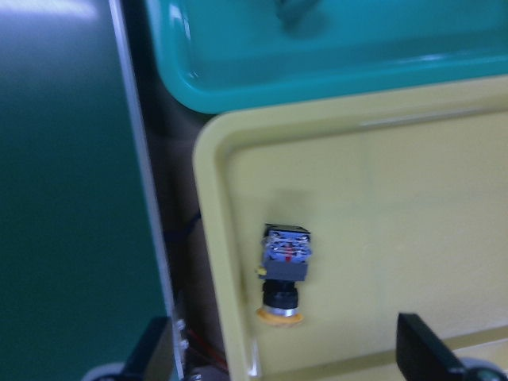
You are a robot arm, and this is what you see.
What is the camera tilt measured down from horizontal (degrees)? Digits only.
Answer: 81
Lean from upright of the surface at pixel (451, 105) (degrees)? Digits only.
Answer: 21
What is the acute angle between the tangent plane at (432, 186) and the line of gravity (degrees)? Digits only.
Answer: 89
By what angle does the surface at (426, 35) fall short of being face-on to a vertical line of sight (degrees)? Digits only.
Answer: 0
